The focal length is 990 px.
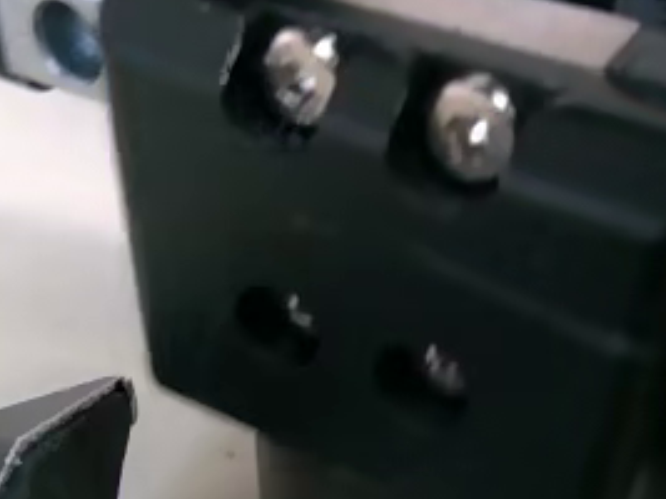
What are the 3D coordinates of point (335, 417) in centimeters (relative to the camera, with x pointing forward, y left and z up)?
(6.0, 0.0, -1.0)

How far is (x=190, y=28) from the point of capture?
2.22 inches

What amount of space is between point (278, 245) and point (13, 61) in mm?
31

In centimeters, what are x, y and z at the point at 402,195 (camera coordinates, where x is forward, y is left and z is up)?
(5.1, -0.4, 0.3)

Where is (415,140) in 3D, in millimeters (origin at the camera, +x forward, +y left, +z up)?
(52, -4, 6)

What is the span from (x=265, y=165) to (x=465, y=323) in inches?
0.54

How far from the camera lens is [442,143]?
5.1cm

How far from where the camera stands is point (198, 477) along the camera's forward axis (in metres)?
0.112

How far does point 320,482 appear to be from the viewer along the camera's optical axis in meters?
0.075

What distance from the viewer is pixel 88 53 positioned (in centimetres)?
7.3

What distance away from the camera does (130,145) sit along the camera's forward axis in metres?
0.060

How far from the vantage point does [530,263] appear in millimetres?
49

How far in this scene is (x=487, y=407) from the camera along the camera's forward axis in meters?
0.054

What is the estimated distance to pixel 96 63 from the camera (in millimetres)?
73
